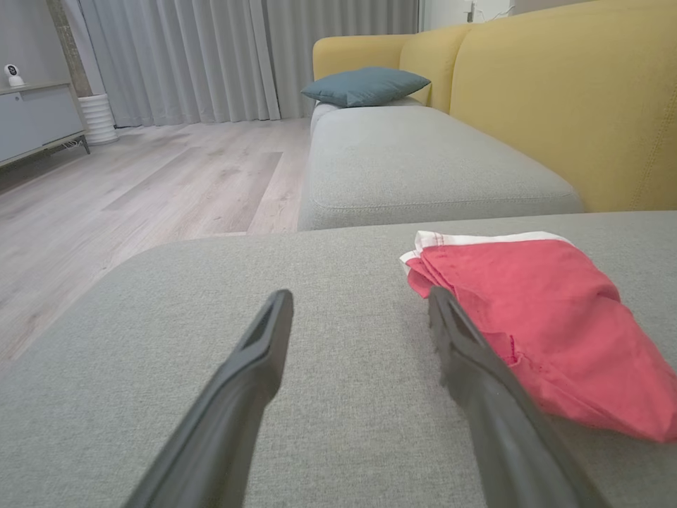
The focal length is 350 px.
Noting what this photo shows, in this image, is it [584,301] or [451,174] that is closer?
[584,301]

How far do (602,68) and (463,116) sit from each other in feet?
2.492

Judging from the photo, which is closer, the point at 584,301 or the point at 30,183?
the point at 584,301

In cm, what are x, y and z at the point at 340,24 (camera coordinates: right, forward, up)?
(2.5, 327.0, 214.4)

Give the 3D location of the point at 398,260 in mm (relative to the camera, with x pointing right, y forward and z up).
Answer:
(65, 368, -7)

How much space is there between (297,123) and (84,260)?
8.182 ft

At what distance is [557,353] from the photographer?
181 mm

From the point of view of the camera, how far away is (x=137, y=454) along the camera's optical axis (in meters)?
0.208

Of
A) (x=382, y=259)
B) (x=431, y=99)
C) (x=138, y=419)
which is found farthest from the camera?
(x=431, y=99)

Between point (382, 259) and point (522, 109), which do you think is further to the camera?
point (522, 109)

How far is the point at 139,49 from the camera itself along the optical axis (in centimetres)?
331.3

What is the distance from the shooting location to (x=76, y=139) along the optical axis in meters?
2.541

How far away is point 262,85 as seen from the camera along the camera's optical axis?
3473mm

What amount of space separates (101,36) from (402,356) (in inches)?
167.63

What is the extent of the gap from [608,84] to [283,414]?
0.800 m

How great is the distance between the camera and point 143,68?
3.392 m

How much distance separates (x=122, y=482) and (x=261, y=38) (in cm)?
378.3

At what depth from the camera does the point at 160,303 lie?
34.5 centimetres

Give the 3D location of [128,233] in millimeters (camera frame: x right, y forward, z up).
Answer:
(-813, 1377, 77)

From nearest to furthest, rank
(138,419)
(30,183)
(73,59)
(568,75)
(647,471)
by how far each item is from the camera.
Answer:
(647,471), (138,419), (568,75), (30,183), (73,59)

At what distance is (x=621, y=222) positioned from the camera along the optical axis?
0.422 metres

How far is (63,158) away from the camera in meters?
2.594

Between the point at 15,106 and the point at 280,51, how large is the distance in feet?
7.092
